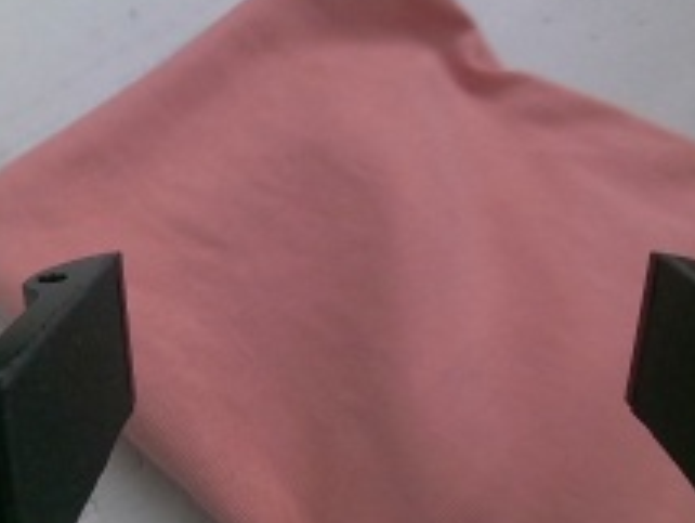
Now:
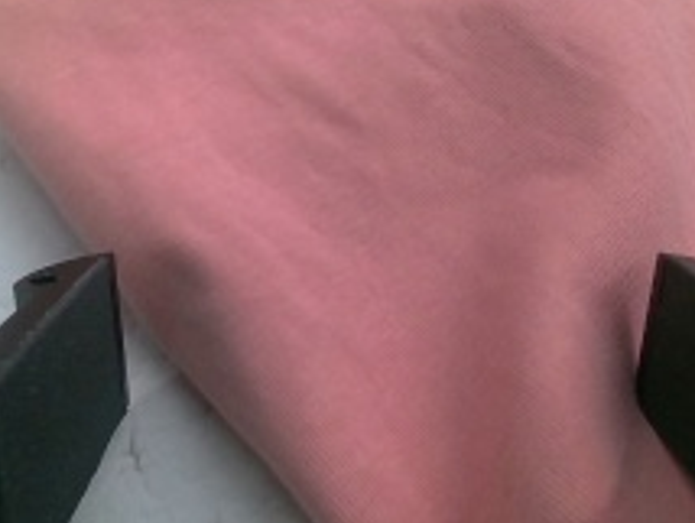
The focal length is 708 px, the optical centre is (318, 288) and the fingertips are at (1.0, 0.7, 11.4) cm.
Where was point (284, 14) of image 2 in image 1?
[166, 177]
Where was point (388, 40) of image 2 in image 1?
[240, 182]
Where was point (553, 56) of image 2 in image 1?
[353, 173]
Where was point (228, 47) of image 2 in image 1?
[129, 207]
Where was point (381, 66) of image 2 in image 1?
[237, 200]
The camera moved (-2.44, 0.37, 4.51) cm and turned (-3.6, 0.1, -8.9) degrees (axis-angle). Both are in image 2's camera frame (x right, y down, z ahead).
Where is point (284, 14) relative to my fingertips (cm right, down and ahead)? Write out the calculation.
Match in image 1: (166, 177)
Lens distortion: small
Corrected for the turn = (166, 177) rotated by (3.6, -0.1, 8.9) degrees = (185, 108)
Parallax in x = 185 - 284 = -99 px
Pixels from centre = 185 - 318 = -133 px
Depth = (focal length × move right - pixels from centre × move ahead) / parallax = (708 × (-2.44) - (-133) × 4.51) / (-99) = (-1727.52 - (-599.83)) / (-99) = -1127.69 / (-99) = 11.4 cm
Right of the camera = (x - centre x) × depth / focal length = (284 - 318) × 11.4 / 708 = -0.5 cm
Down from the camera = (y - centre y) × depth / focal length = (14 - 288) × 11.4 / 708 = -4.4 cm
From the fingertips = (right, down, depth) - fingertips = (-0.5, -4.4, 11.4) - (1.0, 0.7, 11.4) = (-1.5, -5.1, 0.0) cm
Would the fingertips close on that exact spot? no
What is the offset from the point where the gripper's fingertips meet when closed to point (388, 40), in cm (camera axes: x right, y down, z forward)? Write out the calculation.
Match in image 1: (240, 182)
Lens distortion: small
Corrected for the turn = (240, 182) rotated by (3.6, -0.1, 8.9) degrees = (259, 125)
Parallax in x = 259 - 388 = -129 px
Pixels from centre = 259 - 318 = -59 px
Depth = (focal length × move right - pixels from centre × move ahead) / parallax = (708 × (-2.44) - (-59) × 4.51) / (-129) = (-1727.52 - (-266.09)) / (-129) = -1461.43 / (-129) = 11.3 cm
Right of the camera = (x - centre x) × depth / focal length = (388 - 318) × 11.3 / 708 = 1.1 cm
Down from the camera = (y - centre y) × depth / focal length = (40 - 288) × 11.3 / 708 = -4.0 cm
From the fingertips = (right, down, depth) - fingertips = (1.1, -4.0, 11.3) - (1.0, 0.7, 11.4) = (0.1, -4.7, -0.1) cm
Would the fingertips close on that exact spot? no
